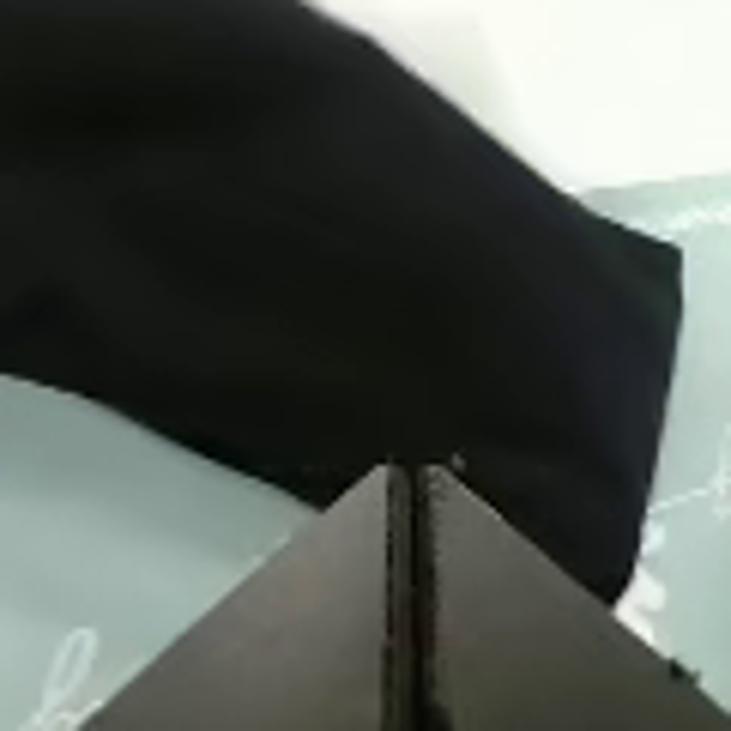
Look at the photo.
Query: In this picture, how far from the camera is the point at (552, 462)? Roughly is fine.
Result: 55 cm
Query: 70 cm: is the point at (3, 69) farther than that from the camera?
Result: No
Query: Distance from camera: which is greater, the point at (697, 141) or the point at (407, 256)?
Result: The point at (697, 141)
Query: In three-dimensional space, how far apart are the point at (3, 69) and the point at (697, 141)? Roughly is fine.
Result: 33 cm
Query: am i right that the point at (51, 63) is further from camera than the point at (516, 226)
Result: No
Query: Now find how far the point at (516, 226) is from the point at (51, 63). Roughly is fine.
Result: 19 cm
Query: camera to the point at (691, 27) distance pls
Roughly is fine.
Result: 66 cm
Query: What is the Euclidean distance between the point at (407, 256) and the point at (691, 27)? Roughly is fine.
Result: 22 cm
